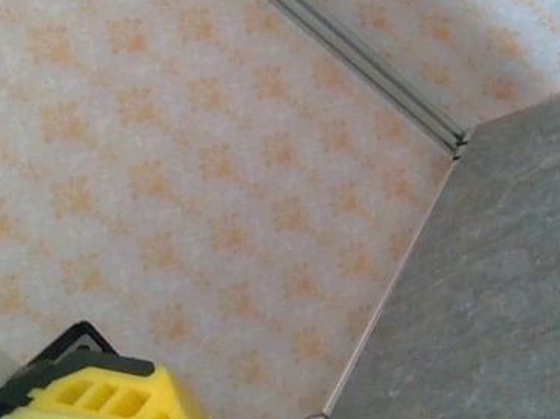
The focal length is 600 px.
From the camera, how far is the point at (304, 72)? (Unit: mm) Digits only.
890

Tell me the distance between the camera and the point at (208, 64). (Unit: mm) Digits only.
841

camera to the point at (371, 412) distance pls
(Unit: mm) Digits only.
670

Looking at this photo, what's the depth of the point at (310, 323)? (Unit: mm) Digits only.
862

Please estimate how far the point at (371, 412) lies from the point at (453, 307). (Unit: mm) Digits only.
155

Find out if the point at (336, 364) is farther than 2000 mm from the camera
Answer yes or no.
no

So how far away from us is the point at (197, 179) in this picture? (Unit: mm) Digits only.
823

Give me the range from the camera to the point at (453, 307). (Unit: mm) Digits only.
658

